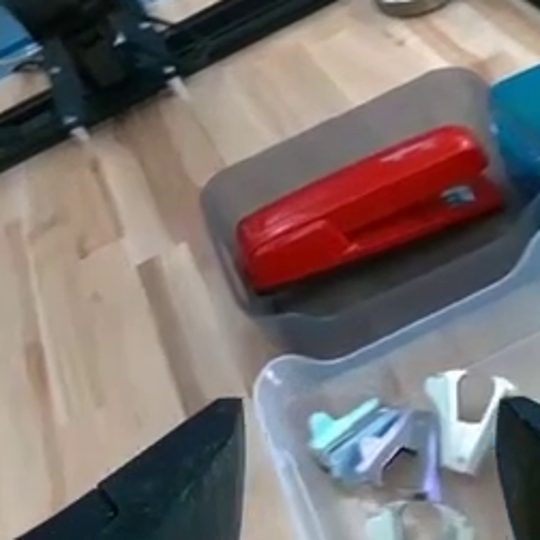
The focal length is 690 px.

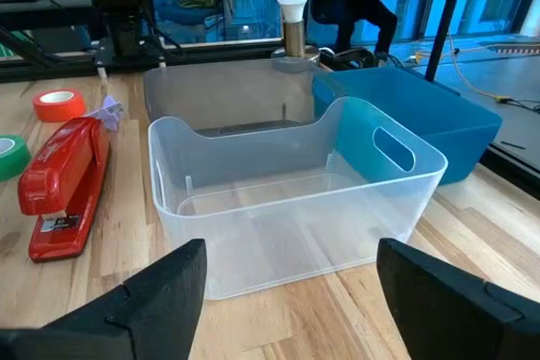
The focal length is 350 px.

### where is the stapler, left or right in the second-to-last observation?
right

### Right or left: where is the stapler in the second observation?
left

